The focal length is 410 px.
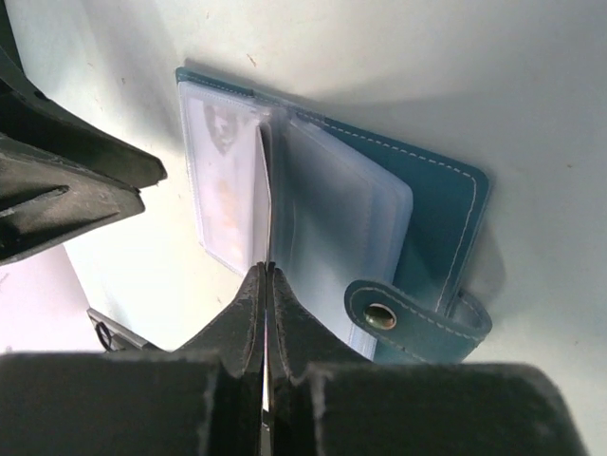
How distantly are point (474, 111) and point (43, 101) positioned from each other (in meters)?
0.217

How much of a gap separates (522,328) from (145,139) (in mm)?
247

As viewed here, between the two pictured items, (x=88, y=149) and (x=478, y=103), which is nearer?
(x=478, y=103)

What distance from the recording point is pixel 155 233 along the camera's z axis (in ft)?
1.081

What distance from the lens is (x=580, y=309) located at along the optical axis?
0.109 meters

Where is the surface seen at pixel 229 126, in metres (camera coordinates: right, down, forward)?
(-0.032, -0.043, 0.174)

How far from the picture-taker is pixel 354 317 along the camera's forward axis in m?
0.126

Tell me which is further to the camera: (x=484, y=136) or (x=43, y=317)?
(x=43, y=317)

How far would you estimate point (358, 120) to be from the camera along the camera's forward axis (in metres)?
0.138

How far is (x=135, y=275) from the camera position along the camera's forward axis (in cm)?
42.8

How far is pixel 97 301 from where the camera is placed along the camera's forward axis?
68.3 centimetres

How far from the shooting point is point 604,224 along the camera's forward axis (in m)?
0.098

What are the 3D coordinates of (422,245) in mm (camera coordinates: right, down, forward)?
(37, 6, 133)

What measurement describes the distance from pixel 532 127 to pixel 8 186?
0.214 m

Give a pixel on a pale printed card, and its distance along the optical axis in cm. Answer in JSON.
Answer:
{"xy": [221, 185], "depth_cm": 19.7}

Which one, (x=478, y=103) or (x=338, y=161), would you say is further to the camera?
(x=338, y=161)

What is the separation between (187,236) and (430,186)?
199 mm

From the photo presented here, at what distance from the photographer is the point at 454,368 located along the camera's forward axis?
0.034m
